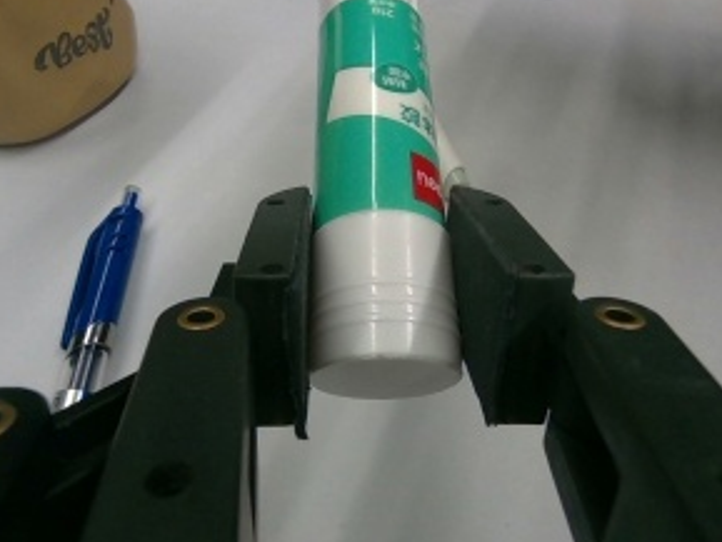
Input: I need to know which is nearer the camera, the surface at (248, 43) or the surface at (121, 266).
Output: The surface at (121, 266).
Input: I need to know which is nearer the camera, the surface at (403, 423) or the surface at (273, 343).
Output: The surface at (273, 343).
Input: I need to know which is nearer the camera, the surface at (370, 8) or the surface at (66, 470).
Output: The surface at (66, 470).
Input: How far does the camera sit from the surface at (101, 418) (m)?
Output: 0.064 meters.
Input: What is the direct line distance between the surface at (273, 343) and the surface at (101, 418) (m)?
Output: 0.023 meters.
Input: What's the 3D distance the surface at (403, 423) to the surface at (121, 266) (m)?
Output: 0.098 meters.
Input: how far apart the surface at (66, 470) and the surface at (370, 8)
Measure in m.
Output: 0.095 meters.
